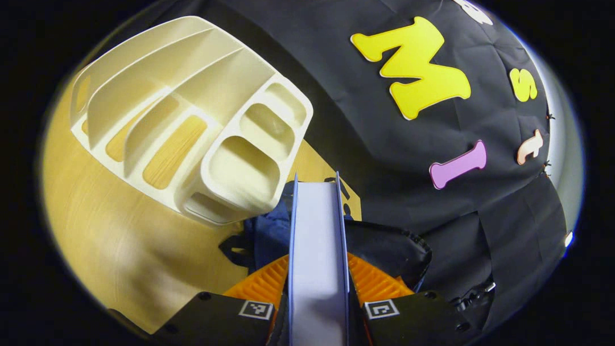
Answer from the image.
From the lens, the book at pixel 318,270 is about ten centimetres away.
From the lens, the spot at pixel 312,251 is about eleven centimetres away.
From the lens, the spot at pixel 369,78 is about forty-one centimetres away.
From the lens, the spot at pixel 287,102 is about twenty-seven centimetres away.
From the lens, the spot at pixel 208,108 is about thirty centimetres away.
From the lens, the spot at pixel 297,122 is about twenty-eight centimetres away.
